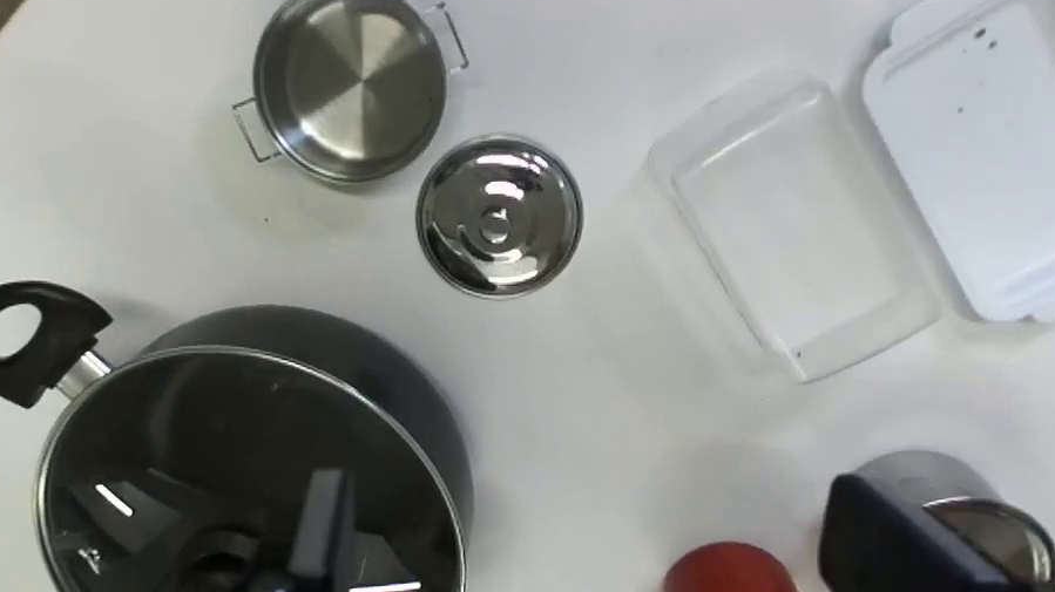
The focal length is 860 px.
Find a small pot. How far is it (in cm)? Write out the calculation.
Position in the image: (350, 81)
Edge pixels: (254, 54), (442, 110)
Apparent span = √((442 − 254)² + (110 − 54)²) = 196 px
Real span ≈ 10.3 cm
Distance = focal length × real span ÷ apparent span = 860 × 10.3 ÷ 196 = 45.2 cm
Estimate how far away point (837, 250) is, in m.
0.468
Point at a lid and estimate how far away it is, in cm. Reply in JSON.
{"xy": [499, 216], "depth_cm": 49.0}
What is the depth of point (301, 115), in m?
0.484
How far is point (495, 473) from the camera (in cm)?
56.8
